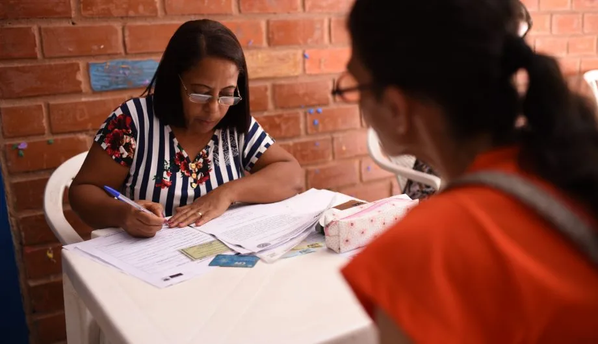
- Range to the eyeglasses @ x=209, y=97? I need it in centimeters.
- about 184.3 cm
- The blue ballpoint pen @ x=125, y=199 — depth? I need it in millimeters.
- about 1625 mm
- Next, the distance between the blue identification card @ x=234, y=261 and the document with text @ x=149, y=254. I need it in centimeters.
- about 16.2 cm
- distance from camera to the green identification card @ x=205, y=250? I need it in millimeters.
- about 1534 mm
